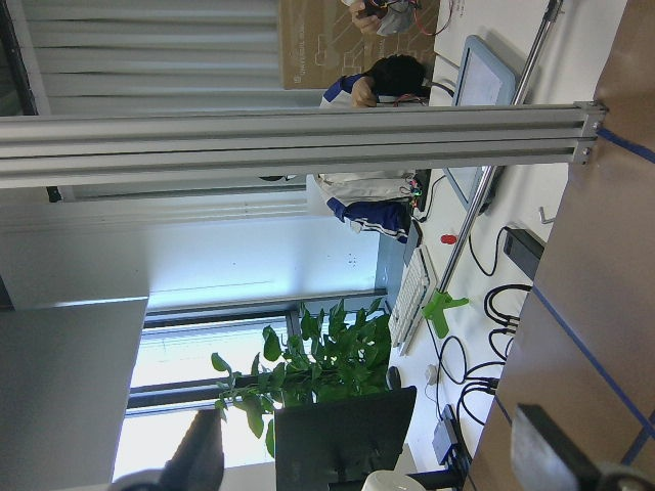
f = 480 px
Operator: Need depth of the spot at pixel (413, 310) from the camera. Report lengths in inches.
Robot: Roughly 53.5 inches from the viewpoint.
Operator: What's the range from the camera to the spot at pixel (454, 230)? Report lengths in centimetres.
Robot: 109.5 centimetres, roughly.
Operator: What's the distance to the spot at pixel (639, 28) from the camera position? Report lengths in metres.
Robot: 0.468 metres, roughly.
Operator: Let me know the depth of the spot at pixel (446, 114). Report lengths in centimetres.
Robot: The depth is 48.9 centimetres.
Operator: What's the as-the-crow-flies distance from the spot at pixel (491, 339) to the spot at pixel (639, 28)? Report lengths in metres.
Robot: ~0.585 metres
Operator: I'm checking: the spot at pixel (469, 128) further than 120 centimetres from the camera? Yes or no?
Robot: no
